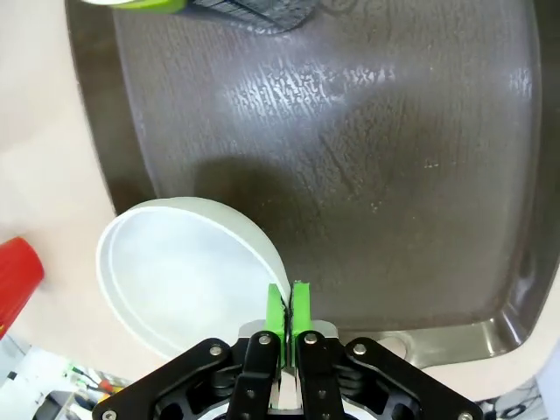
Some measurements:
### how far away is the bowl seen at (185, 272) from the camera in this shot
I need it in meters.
0.172 m

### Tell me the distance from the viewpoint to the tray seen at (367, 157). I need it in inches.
6.6 in

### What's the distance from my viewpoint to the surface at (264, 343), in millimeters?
99 mm

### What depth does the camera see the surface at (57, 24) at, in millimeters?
157 mm

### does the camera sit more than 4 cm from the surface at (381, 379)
Yep

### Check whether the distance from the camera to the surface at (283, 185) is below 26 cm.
Yep

